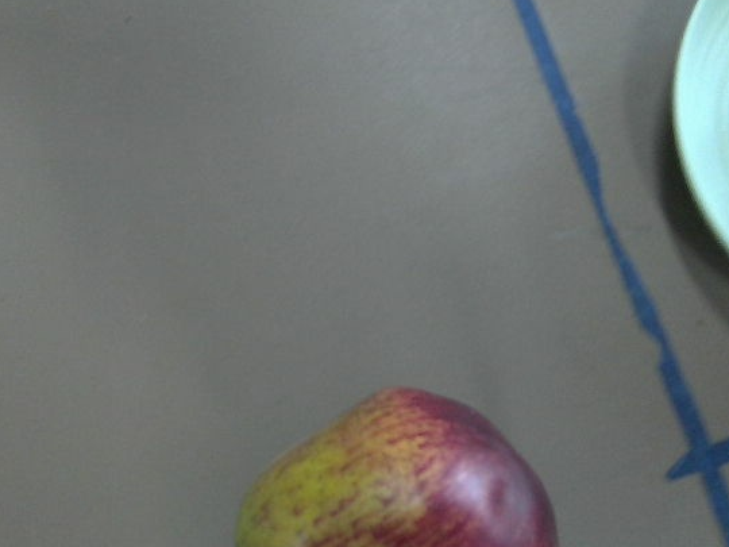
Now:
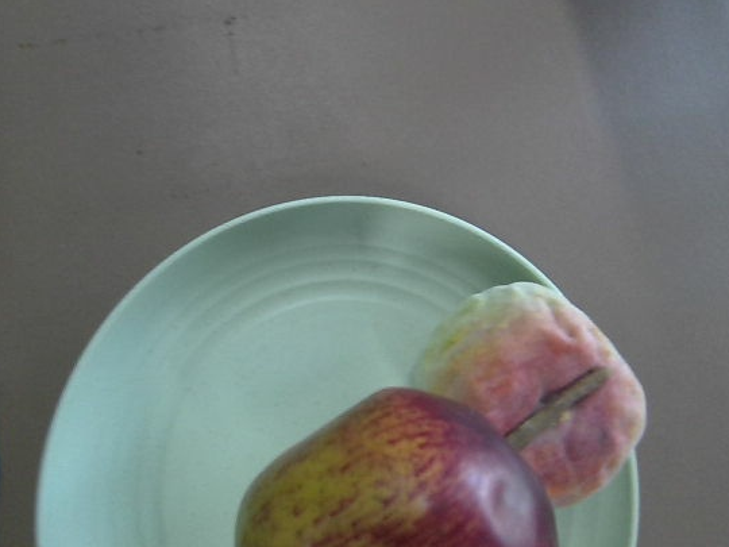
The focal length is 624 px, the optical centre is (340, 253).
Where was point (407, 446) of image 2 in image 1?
moved
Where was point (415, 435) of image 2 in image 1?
moved
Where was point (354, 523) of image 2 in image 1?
moved
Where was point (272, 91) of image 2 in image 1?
out of view
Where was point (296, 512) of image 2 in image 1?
moved
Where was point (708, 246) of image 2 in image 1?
out of view
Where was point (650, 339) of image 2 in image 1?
out of view
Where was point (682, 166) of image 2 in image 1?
out of view
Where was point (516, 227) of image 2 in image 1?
out of view
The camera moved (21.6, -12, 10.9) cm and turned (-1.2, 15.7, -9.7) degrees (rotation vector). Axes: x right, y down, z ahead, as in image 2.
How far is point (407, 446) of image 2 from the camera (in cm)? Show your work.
Same point in image 1: it moved, so can't triangulate
Estimated depth ~ 15.1 cm
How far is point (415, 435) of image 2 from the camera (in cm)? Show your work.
Same point in image 1: it moved, so can't triangulate
Estimated depth ~ 15.4 cm
